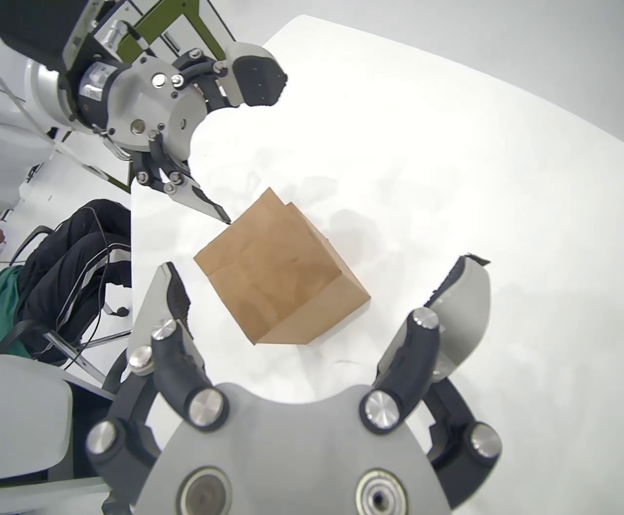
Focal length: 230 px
For the log: distance between the carton @ x=277, y=276 and pixel x=436, y=64 in meters? approximately 0.330 m
Are the camera and pixel x=479, y=221 separated by more than 0.08 m? (Y/N) Y
Of pixel x=436, y=64 and the carton @ x=277, y=276, which has the smaller depth? the carton @ x=277, y=276
Looking at this photo, what's the depth of pixel x=443, y=448 in meters? approximately 0.063 m
Of the two, pixel x=284, y=254 and pixel x=250, y=120, which is closest to the camera? pixel x=284, y=254
Give the 3D distance separating pixel x=479, y=221 and pixel x=528, y=296. In meters, please. approximately 0.069 m
